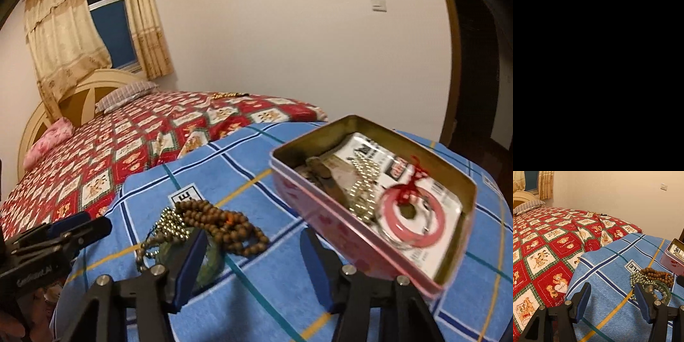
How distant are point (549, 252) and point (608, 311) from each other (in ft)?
0.685

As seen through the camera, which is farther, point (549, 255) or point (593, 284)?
point (549, 255)

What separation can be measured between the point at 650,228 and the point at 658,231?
12.0 centimetres

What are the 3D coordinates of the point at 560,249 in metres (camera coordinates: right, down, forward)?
(-0.107, -0.020, 0.249)

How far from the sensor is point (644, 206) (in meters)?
1.061

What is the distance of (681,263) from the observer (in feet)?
0.562

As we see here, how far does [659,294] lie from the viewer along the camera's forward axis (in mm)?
151

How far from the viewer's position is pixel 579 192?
155.0cm

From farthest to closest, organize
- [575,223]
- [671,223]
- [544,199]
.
[544,199], [671,223], [575,223]

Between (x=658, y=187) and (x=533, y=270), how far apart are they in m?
1.436

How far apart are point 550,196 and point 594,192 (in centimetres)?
92.5

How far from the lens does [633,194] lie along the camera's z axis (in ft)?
3.439

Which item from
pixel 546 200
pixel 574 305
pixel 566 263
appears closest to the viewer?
pixel 574 305

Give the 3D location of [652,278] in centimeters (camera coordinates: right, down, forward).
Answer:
(10.9, 4.6, 16.6)

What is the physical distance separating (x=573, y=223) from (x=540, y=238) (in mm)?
160

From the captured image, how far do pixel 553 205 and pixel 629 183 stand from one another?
163.1 centimetres

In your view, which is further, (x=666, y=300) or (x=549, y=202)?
(x=549, y=202)

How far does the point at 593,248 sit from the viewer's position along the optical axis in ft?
0.893

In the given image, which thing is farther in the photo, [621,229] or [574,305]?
[621,229]

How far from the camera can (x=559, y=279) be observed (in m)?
0.187

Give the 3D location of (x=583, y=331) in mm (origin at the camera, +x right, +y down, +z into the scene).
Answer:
(-25, 100, 95)

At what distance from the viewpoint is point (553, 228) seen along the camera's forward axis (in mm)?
374

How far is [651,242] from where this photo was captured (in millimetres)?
292
